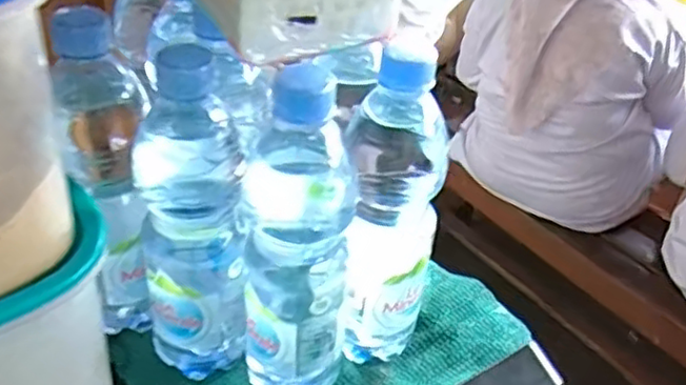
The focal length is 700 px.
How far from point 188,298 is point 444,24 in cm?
195.2

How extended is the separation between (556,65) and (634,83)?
17.6 cm

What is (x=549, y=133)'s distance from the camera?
159.3 centimetres

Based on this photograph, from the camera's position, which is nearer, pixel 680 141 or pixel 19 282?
pixel 19 282

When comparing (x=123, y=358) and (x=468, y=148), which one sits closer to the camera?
(x=123, y=358)

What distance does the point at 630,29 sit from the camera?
149.3 centimetres

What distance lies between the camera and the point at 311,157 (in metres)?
0.40

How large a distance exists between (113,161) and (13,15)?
166 millimetres

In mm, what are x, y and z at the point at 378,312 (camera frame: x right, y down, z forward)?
(24, 82, 478)

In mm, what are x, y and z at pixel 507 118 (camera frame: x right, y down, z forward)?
(369, -166, 1580)

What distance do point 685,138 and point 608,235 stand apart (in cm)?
29.7

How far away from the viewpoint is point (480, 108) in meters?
1.79

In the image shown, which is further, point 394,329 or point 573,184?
point 573,184

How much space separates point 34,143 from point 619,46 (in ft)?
4.57

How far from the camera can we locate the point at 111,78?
0.43m

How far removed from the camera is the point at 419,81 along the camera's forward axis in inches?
15.67

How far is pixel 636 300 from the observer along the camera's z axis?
170.5 centimetres

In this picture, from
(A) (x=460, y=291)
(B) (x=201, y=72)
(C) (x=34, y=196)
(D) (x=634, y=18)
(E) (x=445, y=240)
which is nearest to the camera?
(C) (x=34, y=196)

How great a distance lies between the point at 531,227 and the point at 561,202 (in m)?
0.15

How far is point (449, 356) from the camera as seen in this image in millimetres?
521

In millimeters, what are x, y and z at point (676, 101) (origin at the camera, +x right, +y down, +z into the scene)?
(750, -205, 1588)

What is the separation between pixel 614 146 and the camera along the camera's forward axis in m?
1.60

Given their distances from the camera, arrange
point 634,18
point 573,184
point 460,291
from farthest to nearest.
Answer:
point 573,184, point 634,18, point 460,291
